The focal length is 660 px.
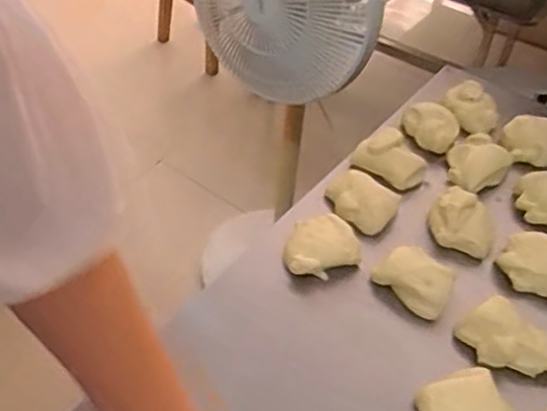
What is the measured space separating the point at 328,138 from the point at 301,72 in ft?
2.460

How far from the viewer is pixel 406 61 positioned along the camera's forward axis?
2173mm

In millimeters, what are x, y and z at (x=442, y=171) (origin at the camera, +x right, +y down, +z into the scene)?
(182, -38, 752)

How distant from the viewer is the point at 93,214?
0.372 m

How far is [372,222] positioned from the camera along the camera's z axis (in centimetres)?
65.4

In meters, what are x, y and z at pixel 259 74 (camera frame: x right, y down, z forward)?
(-0.025, -0.215, 1.080)

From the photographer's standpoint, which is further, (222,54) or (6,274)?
(222,54)

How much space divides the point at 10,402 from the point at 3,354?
9.4 cm

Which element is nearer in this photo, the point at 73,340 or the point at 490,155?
the point at 73,340

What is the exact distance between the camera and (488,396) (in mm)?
536

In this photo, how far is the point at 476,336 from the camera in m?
0.582

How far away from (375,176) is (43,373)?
881mm

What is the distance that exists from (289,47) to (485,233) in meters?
0.487

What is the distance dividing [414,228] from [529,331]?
0.167 metres

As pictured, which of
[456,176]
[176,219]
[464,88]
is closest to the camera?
[456,176]

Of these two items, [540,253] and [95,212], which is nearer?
[95,212]

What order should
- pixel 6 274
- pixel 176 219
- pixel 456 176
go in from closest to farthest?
1. pixel 6 274
2. pixel 456 176
3. pixel 176 219

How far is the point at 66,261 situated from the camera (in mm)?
369

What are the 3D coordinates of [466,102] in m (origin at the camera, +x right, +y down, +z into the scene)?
(0.221, -0.121, 0.799)

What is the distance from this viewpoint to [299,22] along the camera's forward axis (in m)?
0.995

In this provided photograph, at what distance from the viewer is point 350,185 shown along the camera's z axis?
685mm

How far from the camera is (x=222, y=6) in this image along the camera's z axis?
43.02 inches

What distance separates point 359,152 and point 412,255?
0.497 ft
